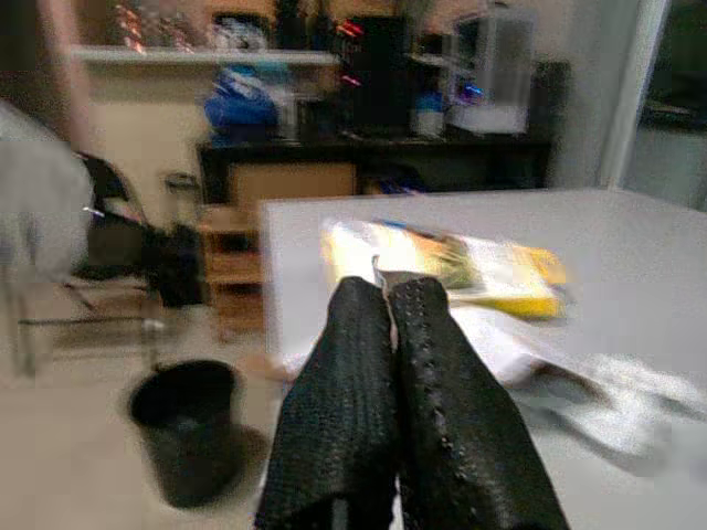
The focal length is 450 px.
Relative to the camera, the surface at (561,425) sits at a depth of 281 millimeters.
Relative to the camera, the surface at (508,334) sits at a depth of 321 millimeters.
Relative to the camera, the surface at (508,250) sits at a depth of 442 millimeters.
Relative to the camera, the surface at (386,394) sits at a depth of 63 millimeters.
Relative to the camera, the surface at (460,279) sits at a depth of 381 millimeters.
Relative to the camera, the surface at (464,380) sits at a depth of 64 millimeters.
